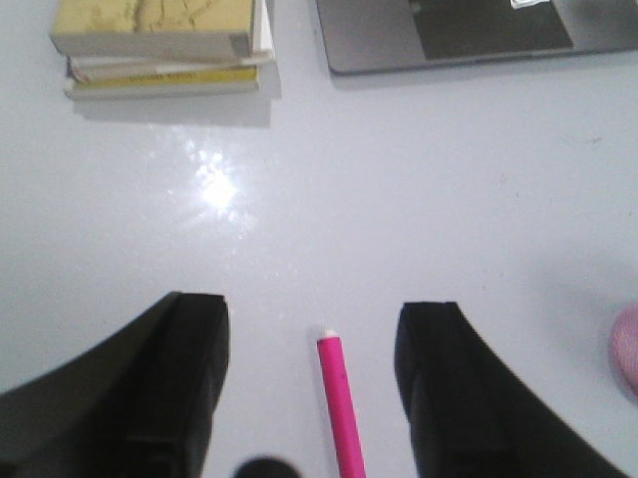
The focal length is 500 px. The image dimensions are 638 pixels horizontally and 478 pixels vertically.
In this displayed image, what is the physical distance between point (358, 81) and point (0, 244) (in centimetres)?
30.0

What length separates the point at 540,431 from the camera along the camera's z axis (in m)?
0.075

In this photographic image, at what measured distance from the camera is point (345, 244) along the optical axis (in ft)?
1.210

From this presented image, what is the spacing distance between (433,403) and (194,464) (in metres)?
0.041

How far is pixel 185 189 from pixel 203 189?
0.045 feet

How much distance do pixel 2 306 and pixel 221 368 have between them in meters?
0.302

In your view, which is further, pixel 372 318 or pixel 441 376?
pixel 372 318

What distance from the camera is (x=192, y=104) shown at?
40.9 cm

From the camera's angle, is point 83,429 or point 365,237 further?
point 365,237

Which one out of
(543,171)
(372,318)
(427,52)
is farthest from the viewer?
(427,52)

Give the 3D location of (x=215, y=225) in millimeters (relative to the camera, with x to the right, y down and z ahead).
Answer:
(-76, -10, 370)

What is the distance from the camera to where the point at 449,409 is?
81mm

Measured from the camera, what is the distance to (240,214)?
0.374 metres

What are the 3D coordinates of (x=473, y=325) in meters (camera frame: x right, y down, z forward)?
(0.108, 0.060, 0.352)

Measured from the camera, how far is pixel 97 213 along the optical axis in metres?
0.369

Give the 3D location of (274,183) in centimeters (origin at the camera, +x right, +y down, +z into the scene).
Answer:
(-3.4, -4.3, 38.4)

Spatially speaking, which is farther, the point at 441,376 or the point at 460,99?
the point at 460,99

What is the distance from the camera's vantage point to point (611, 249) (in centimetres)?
37.7

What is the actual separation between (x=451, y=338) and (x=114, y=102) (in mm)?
385

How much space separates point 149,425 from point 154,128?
1.166ft

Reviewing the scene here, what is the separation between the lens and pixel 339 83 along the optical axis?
0.422m

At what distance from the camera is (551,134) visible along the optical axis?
0.412 m

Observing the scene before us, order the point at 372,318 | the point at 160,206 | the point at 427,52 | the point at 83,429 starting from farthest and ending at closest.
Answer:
the point at 427,52
the point at 160,206
the point at 372,318
the point at 83,429
